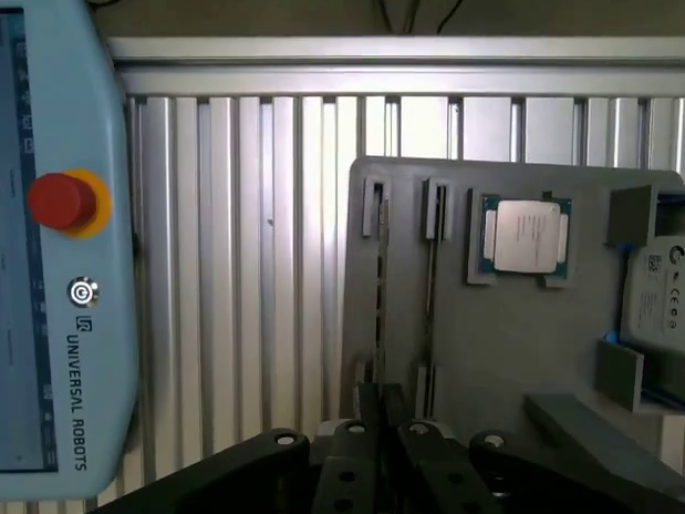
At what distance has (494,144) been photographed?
0.900 feet

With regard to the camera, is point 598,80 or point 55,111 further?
point 598,80

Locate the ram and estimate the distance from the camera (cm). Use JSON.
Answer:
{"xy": [381, 270], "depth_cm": 27.1}

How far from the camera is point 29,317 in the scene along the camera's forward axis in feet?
0.811

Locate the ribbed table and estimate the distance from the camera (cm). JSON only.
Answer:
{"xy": [255, 270], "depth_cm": 28.0}

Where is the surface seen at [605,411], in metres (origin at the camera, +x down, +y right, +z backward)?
(0.099, 0.169, -0.274)

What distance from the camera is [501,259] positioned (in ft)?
0.841

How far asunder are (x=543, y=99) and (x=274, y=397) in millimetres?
256

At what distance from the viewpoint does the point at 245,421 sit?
0.283 meters

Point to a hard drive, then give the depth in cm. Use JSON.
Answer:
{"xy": [658, 293], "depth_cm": 23.5}

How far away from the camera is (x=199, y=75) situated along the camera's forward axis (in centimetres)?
27.6

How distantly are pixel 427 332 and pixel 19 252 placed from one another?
243 millimetres

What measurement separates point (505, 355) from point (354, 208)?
132 millimetres

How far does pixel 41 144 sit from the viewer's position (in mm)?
236

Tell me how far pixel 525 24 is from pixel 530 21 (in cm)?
1.6

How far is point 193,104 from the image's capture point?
27.6cm

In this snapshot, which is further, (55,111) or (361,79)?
(361,79)

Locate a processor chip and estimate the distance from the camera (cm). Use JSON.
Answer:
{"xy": [527, 236], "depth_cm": 25.5}

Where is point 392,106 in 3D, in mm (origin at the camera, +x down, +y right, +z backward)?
(-95, 31, -276)

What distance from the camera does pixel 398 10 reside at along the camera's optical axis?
108.3cm

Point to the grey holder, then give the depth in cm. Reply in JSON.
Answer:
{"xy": [511, 360], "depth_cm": 27.2}

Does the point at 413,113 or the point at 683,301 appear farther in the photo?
the point at 413,113

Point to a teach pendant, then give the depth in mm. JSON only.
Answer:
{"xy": [55, 236], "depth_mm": 239}
